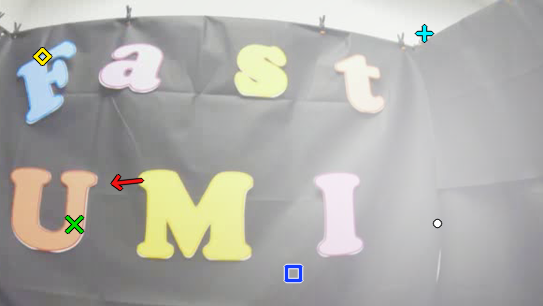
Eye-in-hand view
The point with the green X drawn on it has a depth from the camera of 74.8 centimeters.
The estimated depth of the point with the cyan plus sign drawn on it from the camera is 133.6 centimeters.
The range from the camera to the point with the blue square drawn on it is 85.0 centimeters.
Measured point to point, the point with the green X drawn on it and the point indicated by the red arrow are 19.5 centimeters apart.
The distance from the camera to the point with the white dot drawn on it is 95.7 centimeters.
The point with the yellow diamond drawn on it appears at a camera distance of 87.6 centimeters.
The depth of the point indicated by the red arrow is 82.2 centimeters.
